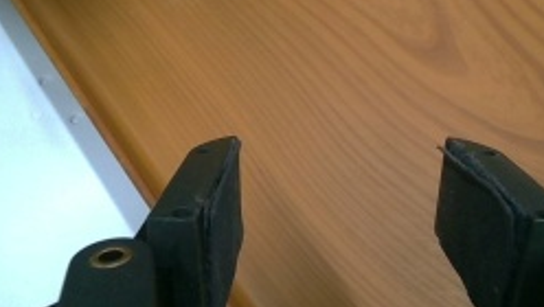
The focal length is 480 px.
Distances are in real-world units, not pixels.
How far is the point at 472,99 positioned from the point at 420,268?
67 mm

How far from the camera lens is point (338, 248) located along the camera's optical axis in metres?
0.143

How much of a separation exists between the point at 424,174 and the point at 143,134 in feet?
0.311

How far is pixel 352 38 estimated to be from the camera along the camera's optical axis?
0.602 feet

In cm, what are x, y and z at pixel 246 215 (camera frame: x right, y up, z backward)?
(-0.8, -1.9, -14.9)

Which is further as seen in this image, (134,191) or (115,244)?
(134,191)

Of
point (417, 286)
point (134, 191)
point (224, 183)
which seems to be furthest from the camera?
point (134, 191)

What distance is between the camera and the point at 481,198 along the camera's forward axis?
0.269 ft

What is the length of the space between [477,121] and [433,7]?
56 millimetres

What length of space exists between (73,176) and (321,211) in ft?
0.268

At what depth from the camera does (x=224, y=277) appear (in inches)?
3.35

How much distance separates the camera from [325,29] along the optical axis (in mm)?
186

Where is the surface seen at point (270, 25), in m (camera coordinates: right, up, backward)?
(0.000, 0.050, -0.188)

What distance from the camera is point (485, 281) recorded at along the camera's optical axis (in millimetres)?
81

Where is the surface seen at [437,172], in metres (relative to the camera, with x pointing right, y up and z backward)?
(0.055, -0.006, -0.154)

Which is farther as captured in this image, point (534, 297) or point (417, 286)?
point (417, 286)

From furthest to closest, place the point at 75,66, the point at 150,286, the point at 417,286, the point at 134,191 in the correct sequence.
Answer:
1. the point at 75,66
2. the point at 134,191
3. the point at 417,286
4. the point at 150,286

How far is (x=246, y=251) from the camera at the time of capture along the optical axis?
0.470 ft

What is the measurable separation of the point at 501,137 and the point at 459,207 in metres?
0.082

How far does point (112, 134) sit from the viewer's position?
6.46 inches

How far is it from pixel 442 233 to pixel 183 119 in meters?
0.099

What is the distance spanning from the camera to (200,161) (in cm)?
9.3

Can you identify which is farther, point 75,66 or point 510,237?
point 75,66
